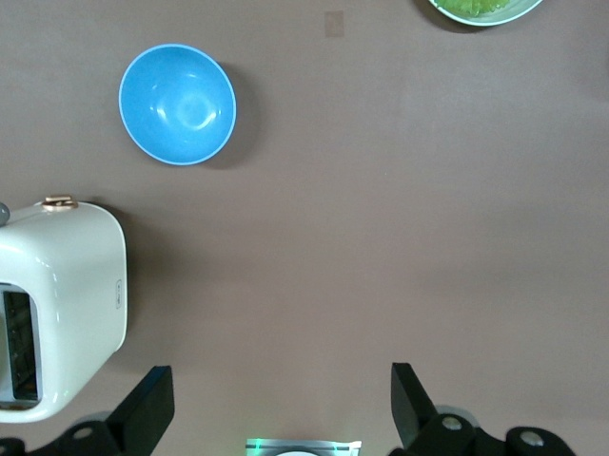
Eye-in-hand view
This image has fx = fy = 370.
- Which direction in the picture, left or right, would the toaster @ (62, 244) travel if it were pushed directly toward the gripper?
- Right
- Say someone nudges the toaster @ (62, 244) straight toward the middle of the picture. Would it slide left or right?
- Right
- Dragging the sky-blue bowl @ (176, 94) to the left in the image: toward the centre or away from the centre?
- Away from the centre
